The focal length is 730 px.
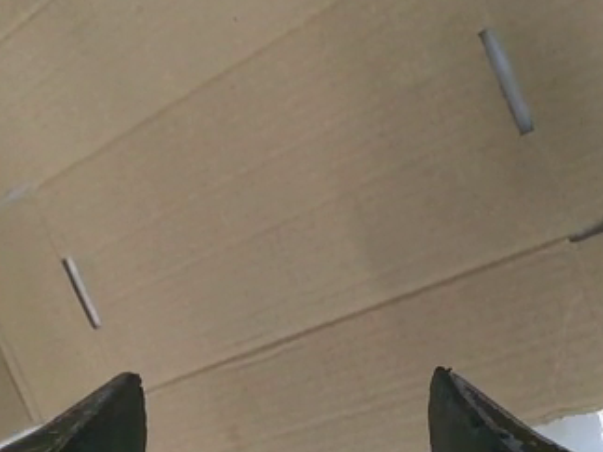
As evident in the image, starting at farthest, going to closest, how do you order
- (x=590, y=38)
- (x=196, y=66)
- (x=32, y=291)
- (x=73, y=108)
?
(x=32, y=291)
(x=73, y=108)
(x=196, y=66)
(x=590, y=38)

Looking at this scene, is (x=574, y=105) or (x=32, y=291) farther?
(x=32, y=291)

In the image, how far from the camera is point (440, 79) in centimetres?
20.9

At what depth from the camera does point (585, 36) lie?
19.0cm

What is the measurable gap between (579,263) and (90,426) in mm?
143

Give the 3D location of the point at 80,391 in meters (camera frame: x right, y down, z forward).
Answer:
(-0.089, 0.067, 0.290)

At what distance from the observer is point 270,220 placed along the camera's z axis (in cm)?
23.9

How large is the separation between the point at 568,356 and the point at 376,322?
58 millimetres

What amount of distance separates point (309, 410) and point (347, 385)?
0.02 m

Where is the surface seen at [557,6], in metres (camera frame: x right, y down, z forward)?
(0.066, -0.056, 0.192)

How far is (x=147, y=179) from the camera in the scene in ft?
0.85

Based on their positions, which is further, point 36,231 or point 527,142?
point 36,231

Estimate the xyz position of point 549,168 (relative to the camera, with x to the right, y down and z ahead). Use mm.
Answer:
(67, -15, 199)

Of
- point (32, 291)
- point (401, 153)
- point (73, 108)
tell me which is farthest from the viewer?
point (32, 291)

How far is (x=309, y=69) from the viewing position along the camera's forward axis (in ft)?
0.74

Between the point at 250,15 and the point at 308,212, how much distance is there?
0.06 meters

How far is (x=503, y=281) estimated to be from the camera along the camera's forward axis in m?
0.21

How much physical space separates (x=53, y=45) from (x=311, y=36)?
0.338 ft

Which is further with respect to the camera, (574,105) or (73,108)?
(73,108)

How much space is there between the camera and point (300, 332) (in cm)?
24.0

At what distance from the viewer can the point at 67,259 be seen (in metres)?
0.28

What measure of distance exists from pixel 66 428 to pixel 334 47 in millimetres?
149

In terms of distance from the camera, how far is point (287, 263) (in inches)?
9.40
